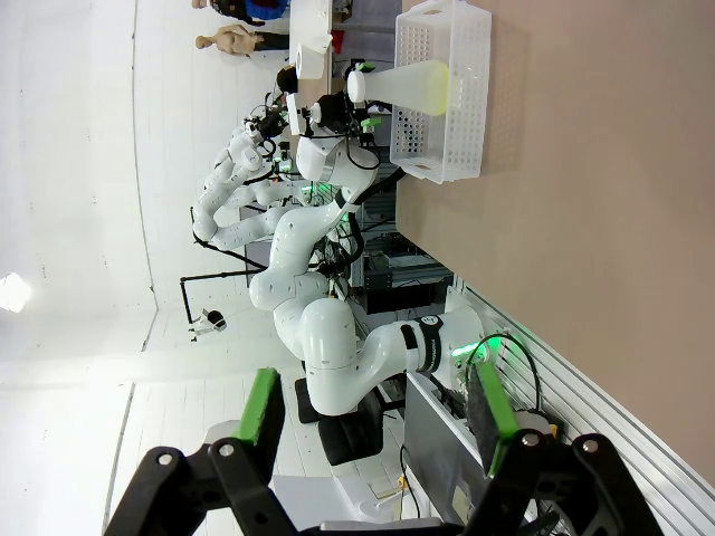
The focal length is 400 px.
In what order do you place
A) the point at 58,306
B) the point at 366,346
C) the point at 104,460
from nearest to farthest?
the point at 366,346 < the point at 104,460 < the point at 58,306

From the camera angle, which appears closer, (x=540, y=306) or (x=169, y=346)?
(x=540, y=306)

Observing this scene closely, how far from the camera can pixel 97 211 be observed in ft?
13.06

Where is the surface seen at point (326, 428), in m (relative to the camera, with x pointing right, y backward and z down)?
(-0.209, -2.555, 1.015)

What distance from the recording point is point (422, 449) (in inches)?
42.84

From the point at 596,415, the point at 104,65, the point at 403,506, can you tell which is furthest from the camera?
the point at 104,65

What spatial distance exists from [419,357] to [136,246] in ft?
14.35

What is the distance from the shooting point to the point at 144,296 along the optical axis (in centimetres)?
443.2

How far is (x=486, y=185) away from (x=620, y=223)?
25.8 centimetres

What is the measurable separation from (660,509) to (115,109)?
5.08 meters

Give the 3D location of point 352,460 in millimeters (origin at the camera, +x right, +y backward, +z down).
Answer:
(-41, -2569, 1263)

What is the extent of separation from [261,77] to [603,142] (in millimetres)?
4556

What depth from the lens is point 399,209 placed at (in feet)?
3.08

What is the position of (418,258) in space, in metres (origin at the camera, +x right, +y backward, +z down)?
(0.317, -2.144, -0.083)

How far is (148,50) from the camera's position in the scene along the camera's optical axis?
3.63 m

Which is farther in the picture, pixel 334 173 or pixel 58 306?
pixel 58 306

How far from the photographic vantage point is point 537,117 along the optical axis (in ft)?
1.52

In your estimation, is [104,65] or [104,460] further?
[104,65]

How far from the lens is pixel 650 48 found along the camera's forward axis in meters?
0.28

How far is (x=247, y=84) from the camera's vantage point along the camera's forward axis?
414.7 centimetres

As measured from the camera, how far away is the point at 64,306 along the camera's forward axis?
13.428ft

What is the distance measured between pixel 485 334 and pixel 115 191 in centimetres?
448.7

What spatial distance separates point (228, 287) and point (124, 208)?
5.066 feet
